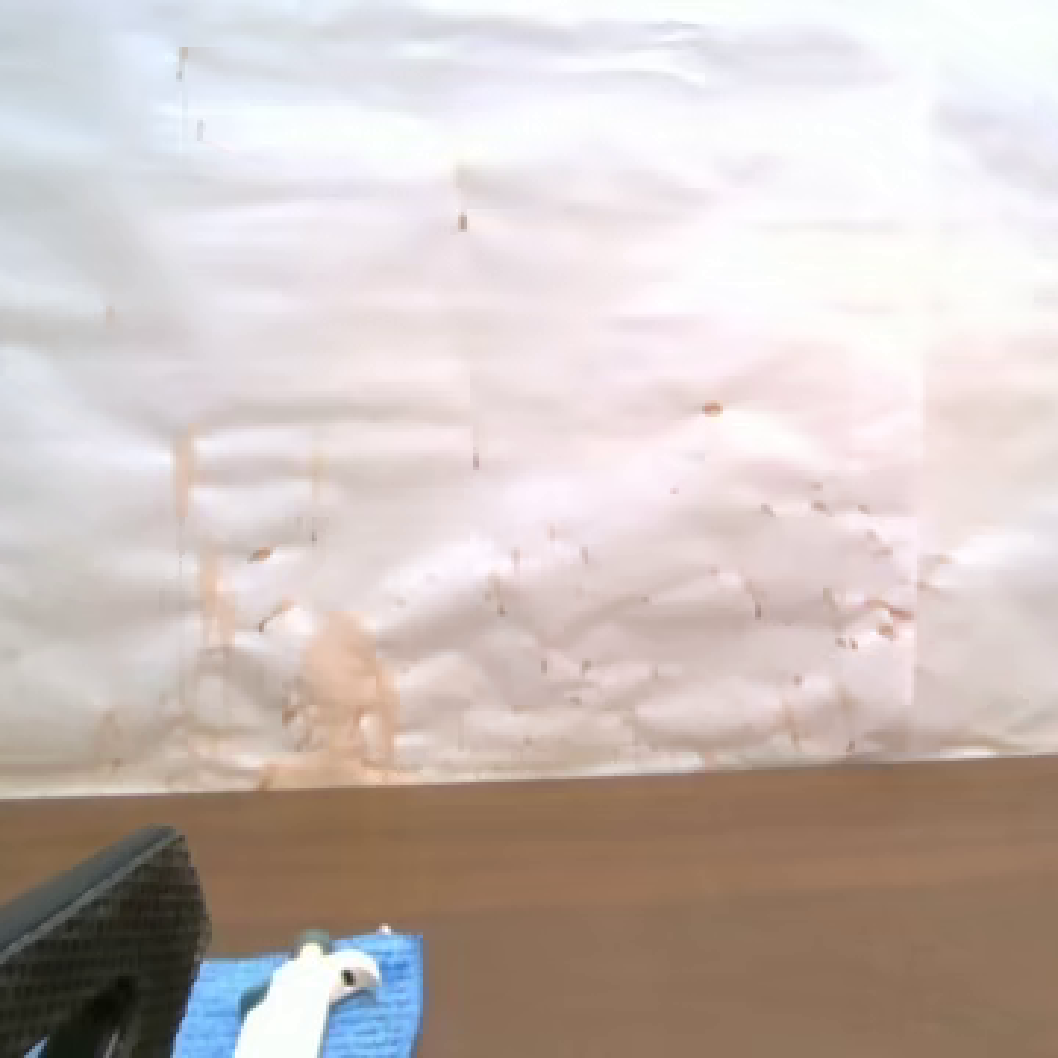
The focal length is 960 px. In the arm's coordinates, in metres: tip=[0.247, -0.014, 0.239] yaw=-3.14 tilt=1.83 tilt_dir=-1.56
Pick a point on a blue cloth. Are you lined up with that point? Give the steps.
Blue cloth: at (380, 985)
Where the gripper would land if lowered vertically: below the image
Error right in the image ≈ -0.136 m
Error up in the image ≈ 0.286 m
Image right, in the arm's axes = (cos(yaw), sin(yaw)) = (cos(-3.14), sin(-3.14)) = (-1.000, -0.002)
Image up, in the arm's axes = (-sin(yaw), cos(yaw)) = (0.002, -1.000)
Move = error right × image right + error up × image up = -0.136 × (-1.000, -0.002) + 0.286 × (0.002, -1.000) = (0.137, -0.286) m
New position = tip + move = (0.247, -0.014) + (0.137, -0.286) = (0.384, -0.300) m
Distance to move = √(0.137² + (-0.286)²) = 0.317 m
Lined up (within 0.02 m)? 0.317 ≥ 0.02, so no
